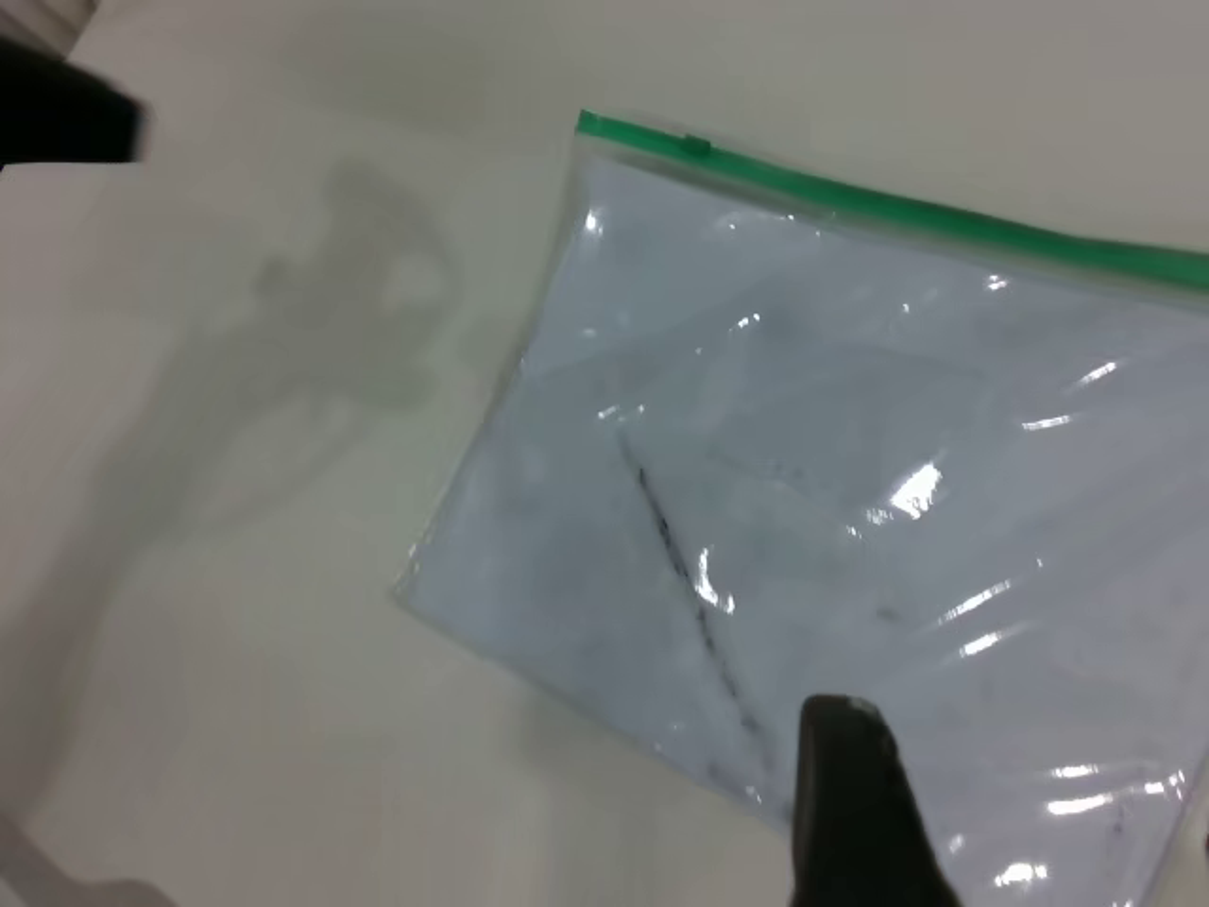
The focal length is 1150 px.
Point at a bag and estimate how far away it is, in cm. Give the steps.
Position in the image: (813, 490)
Opposite edges: (768, 820), (910, 201)
Apparent size = sqrt((910 - 768)^2 + (820 - 201)^2) = 635 px
Actual size: about 23.0 cm
Distance = focal length * actual size / apparent size = 1150 * 23.0 / 635 = 41.7 cm
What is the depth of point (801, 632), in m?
0.40
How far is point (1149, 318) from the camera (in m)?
0.38
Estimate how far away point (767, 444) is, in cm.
42.9
